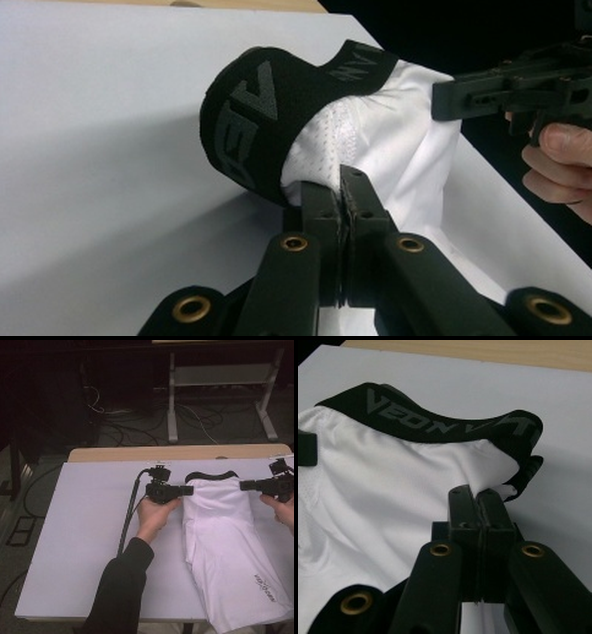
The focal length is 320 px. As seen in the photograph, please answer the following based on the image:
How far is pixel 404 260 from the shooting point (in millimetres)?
66

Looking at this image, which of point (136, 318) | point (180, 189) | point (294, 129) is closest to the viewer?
point (294, 129)

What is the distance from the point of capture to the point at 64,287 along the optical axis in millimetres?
119

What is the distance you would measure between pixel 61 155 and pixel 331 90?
4.92 inches

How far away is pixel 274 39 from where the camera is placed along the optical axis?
0.31 m

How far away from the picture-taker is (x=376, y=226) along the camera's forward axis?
80 millimetres

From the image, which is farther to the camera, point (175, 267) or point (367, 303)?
point (175, 267)

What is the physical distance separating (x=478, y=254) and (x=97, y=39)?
32.8 cm

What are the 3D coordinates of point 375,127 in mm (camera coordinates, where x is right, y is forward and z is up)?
(35, 143, 18)

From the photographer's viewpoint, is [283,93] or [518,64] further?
[518,64]

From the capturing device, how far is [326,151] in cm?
10.3

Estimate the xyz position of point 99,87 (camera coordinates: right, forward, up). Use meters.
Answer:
(-0.109, 0.180, 0.045)

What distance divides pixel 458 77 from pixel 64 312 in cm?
22.6

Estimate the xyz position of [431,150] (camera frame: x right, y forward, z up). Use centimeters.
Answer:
(7.9, 18.7, 1.0)

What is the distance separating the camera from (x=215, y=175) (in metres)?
0.18

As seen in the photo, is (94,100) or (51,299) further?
(94,100)

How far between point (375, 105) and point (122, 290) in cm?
13.3

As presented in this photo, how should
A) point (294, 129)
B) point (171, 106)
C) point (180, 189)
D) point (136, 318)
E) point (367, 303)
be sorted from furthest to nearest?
point (171, 106) > point (180, 189) > point (136, 318) > point (294, 129) > point (367, 303)

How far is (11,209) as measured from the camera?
124 millimetres

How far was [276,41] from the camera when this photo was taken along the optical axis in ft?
1.02

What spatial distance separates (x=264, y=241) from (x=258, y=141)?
8.4 centimetres

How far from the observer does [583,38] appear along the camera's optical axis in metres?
0.20

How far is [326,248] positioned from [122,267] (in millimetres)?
96
